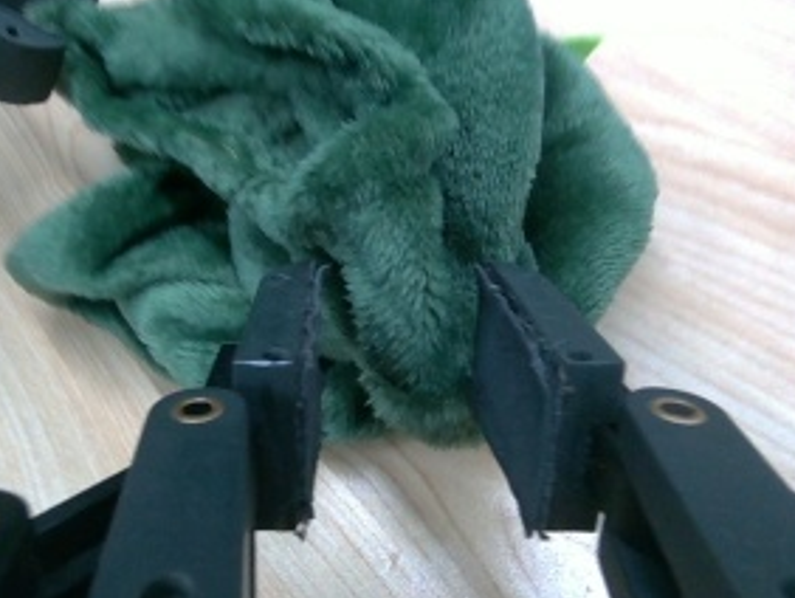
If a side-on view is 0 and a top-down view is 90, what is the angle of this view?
59 degrees

